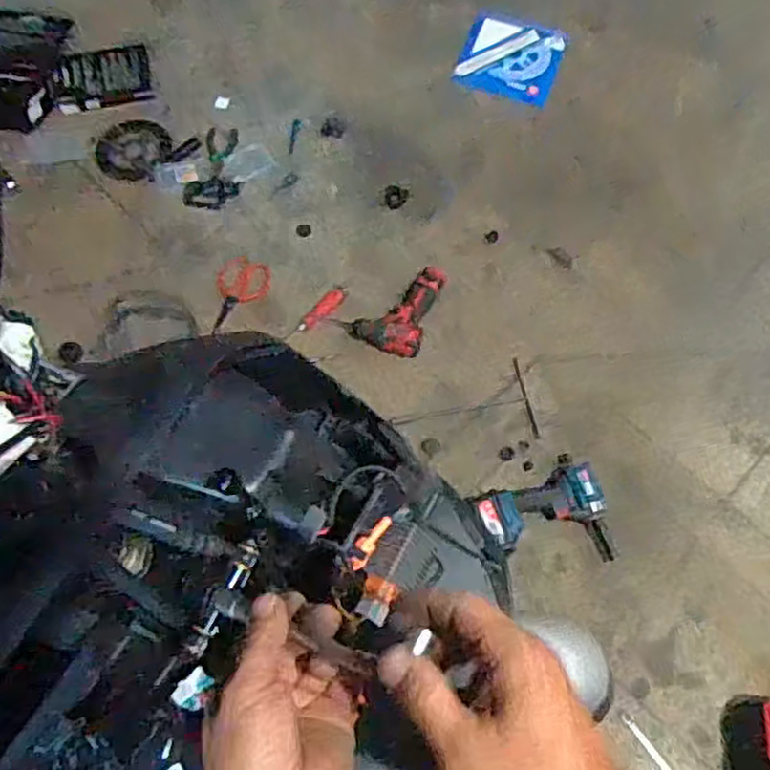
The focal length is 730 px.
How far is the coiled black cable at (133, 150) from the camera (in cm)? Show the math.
Edges: (93, 151), (172, 151)
True size ≈ 18.8 cm
Size in the image = 172 − 93 = 79 px
Distance = focal length × true size ÷ size in the image = 730 × 18.8 ÷ 79 = 173.7 cm
